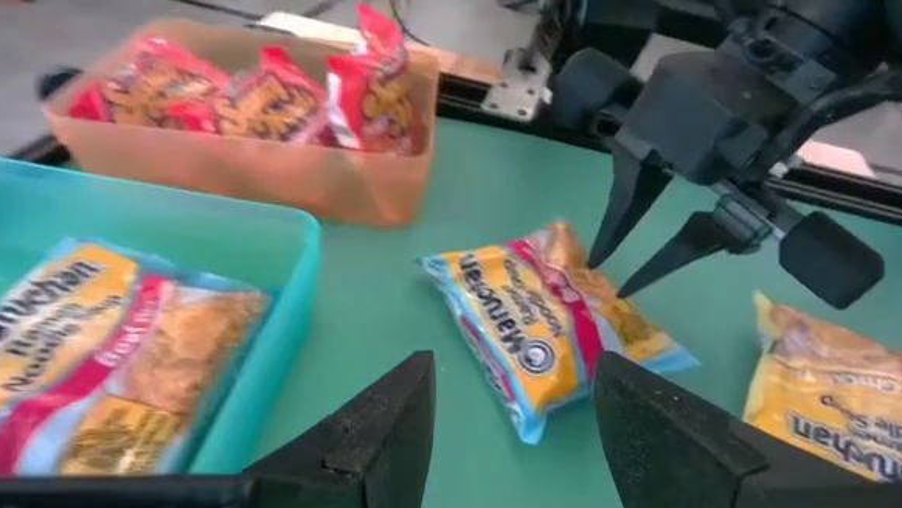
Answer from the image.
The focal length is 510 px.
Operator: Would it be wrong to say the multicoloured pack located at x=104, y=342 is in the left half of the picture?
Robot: no
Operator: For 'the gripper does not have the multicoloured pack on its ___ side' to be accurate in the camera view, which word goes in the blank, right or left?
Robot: right
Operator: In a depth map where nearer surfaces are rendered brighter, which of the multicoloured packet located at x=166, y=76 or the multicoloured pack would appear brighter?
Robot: the multicoloured pack
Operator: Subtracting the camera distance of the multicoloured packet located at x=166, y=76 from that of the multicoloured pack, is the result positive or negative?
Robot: negative
